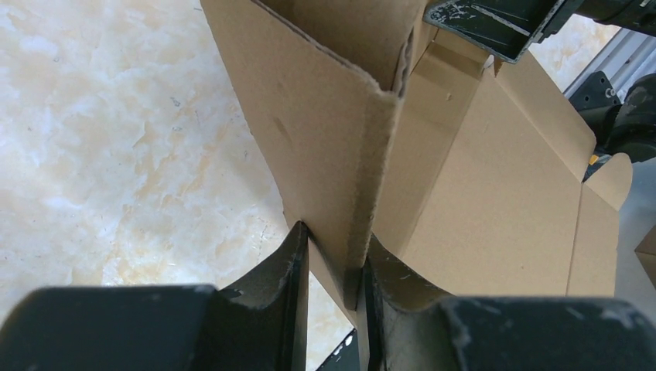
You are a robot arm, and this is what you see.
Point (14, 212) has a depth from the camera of 28.3 cm.
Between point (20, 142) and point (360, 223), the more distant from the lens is point (20, 142).
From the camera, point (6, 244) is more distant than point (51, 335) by 25.2 cm.
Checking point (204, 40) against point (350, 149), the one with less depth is point (350, 149).
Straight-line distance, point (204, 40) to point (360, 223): 30.6 cm.
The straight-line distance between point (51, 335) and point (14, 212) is 35.3 cm.
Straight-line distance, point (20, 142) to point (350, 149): 34.3 cm.
